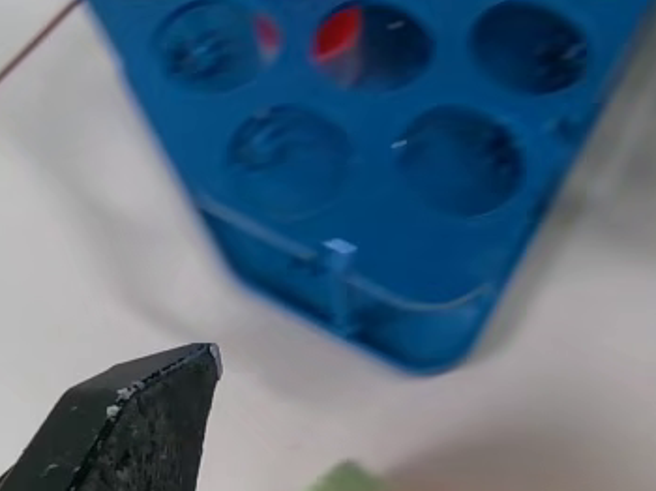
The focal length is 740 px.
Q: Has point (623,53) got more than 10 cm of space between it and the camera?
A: yep
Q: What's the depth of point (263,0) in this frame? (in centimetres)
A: approximately 17.1 cm
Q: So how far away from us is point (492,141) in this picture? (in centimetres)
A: approximately 16.8 cm
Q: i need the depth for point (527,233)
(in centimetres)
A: approximately 19.0 cm
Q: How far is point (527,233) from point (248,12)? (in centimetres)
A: approximately 8.6 cm
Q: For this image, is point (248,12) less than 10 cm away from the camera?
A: nope
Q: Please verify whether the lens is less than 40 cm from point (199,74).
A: yep
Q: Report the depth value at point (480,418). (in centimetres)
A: approximately 17.0 cm
